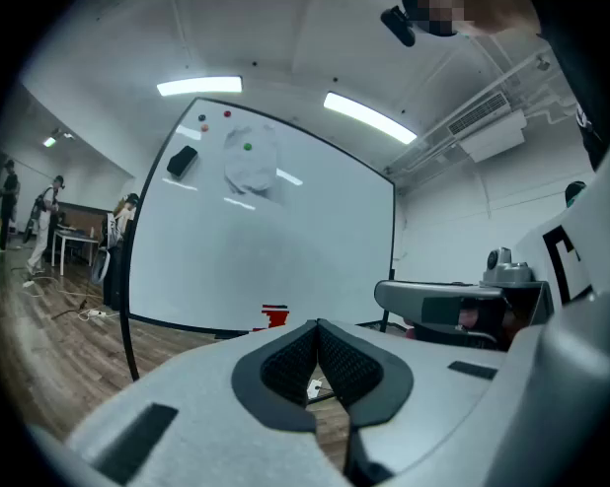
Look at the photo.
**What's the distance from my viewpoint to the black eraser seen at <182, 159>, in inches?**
The camera is 15.9in from the black eraser seen at <182, 159>.

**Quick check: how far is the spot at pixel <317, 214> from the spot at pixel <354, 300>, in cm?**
approx 49.1cm

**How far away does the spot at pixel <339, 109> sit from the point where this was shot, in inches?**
Somewhere near 49.1in.

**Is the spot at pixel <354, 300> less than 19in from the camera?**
no

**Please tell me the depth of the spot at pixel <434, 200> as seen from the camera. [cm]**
It's 205.2cm away.

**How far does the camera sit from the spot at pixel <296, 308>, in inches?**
Estimated at 23.8in.

